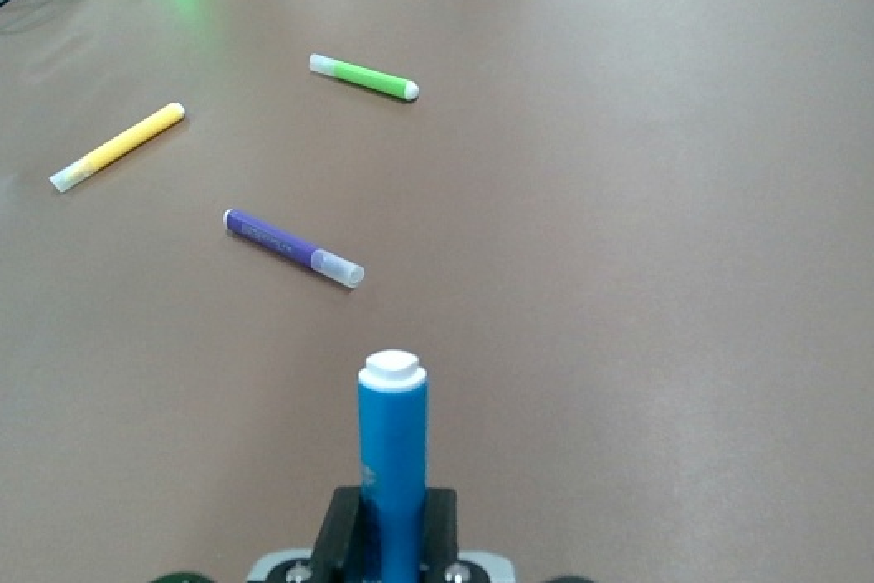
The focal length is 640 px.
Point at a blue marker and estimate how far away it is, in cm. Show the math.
Pixel: (391, 386)
Edge pixels: (366, 520), (421, 520)
Apparent size = 421 - 366 = 55 px
Real size ≈ 1.3 cm
Distance = focal length * real size / apparent size = 640 * 1.3 / 55 = 15.1 cm
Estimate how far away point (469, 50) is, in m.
0.581
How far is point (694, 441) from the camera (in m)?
0.306
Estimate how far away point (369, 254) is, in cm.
43.4
